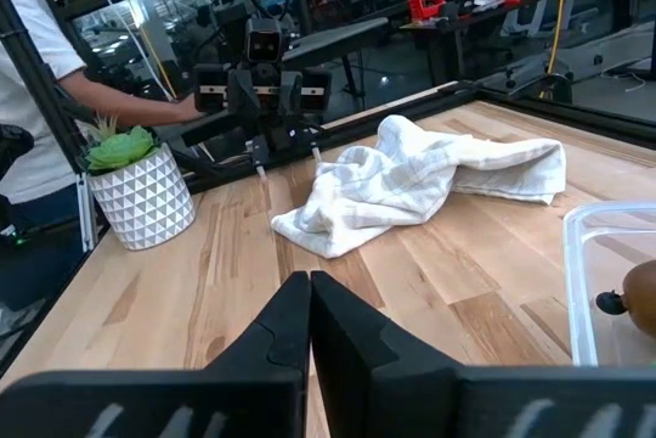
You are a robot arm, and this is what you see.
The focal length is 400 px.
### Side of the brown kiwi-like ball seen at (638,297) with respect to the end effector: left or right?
Right

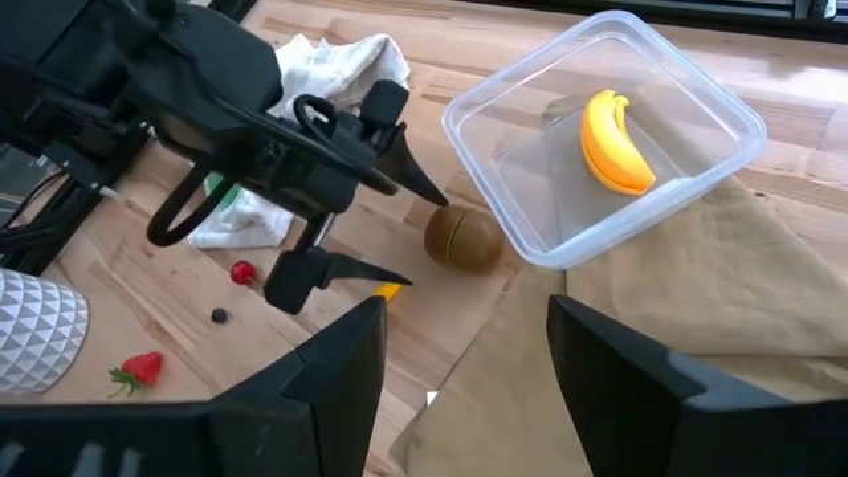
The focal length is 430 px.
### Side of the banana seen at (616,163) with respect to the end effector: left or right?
Right

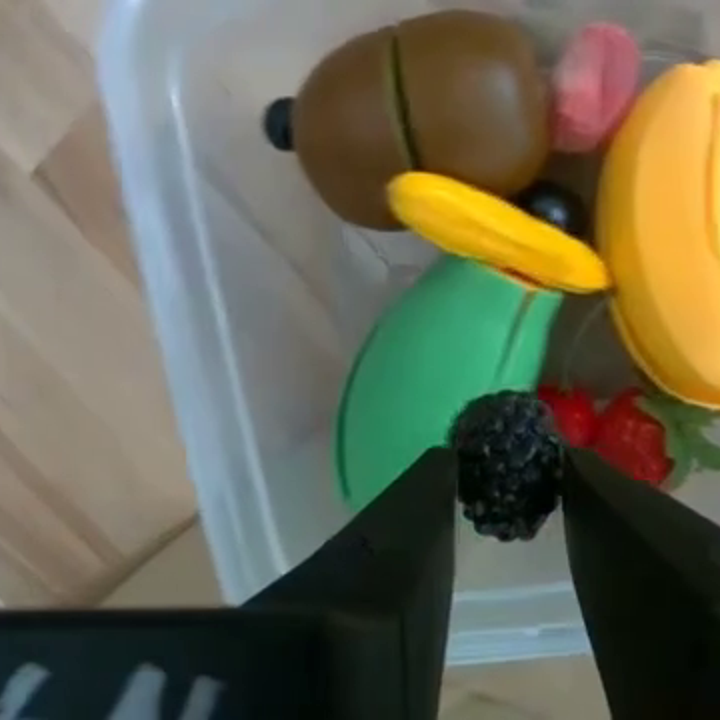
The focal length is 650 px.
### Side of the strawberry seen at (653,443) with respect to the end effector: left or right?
Right

